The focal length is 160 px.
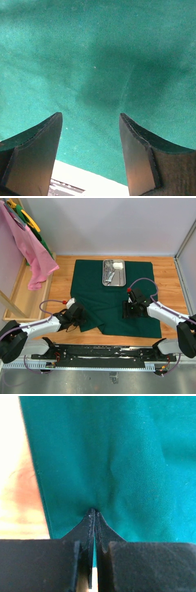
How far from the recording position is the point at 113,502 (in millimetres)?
158

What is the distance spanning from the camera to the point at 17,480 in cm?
11.2

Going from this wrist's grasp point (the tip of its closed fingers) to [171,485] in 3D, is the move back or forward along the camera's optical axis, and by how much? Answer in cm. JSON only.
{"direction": "forward", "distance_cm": 2.6}

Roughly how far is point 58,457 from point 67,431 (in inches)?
0.82

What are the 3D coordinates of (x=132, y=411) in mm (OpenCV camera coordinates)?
(28, -68, 131)

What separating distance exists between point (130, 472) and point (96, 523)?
6.3 cm

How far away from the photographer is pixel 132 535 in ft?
0.59

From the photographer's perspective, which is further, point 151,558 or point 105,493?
point 105,493

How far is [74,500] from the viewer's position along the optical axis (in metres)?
0.14

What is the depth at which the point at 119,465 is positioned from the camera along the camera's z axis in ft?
0.48

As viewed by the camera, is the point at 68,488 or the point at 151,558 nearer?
the point at 151,558

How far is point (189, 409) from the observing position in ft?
0.50

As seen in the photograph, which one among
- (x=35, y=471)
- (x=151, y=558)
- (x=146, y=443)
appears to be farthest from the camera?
(x=146, y=443)

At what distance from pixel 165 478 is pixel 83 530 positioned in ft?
0.37

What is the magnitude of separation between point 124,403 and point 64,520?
110 millimetres

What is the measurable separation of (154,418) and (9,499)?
0.459ft

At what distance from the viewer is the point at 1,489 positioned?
110 mm

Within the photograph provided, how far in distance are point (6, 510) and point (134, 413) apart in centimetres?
12.7

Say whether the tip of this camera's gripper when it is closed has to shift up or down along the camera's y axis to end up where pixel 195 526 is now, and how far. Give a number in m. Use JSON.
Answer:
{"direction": "down", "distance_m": 0.025}

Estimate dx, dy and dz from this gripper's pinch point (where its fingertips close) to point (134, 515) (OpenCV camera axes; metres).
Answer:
(0.042, 0.002, 0.021)

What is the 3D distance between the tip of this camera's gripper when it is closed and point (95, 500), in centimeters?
1.4

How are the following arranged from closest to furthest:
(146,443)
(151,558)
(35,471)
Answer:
(151,558)
(35,471)
(146,443)

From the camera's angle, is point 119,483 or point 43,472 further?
point 119,483

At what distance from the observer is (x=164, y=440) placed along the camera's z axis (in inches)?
6.18

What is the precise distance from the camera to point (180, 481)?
0.592 ft

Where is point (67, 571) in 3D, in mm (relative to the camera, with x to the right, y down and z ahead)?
(-6, 16, 32)

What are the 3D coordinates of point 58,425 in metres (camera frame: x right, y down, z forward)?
(-0.029, -0.050, 0.117)
